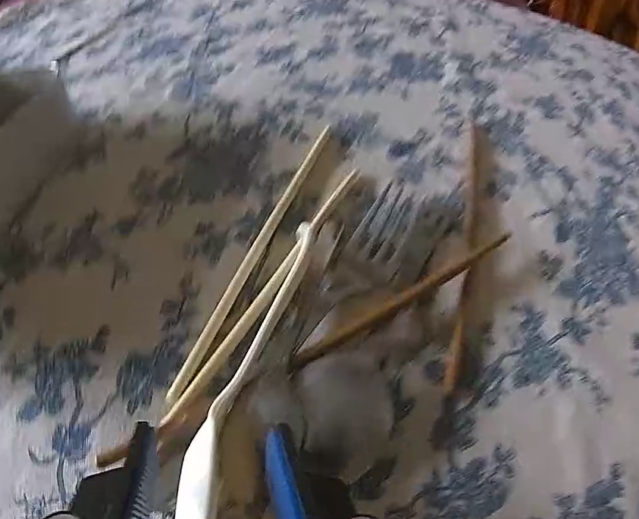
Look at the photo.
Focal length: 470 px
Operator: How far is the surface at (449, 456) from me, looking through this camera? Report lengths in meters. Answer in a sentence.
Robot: The camera sees the surface at (449, 456) at a depth of 0.155 meters.
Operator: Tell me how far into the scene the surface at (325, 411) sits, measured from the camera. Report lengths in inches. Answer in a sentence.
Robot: The surface at (325, 411) is at a depth of 6.4 inches.
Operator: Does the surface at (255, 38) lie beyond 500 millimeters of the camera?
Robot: no
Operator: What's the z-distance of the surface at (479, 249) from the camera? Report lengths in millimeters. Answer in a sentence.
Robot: In camera coordinates, the surface at (479, 249) has a depth of 218 millimeters.
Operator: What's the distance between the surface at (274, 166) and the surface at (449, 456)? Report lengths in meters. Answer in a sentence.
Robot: The segment joining the surface at (274, 166) and the surface at (449, 456) has a length of 0.177 meters.
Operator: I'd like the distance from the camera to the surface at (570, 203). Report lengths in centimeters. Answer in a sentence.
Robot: From the viewpoint of this photo, the surface at (570, 203) is 25.4 centimeters away.
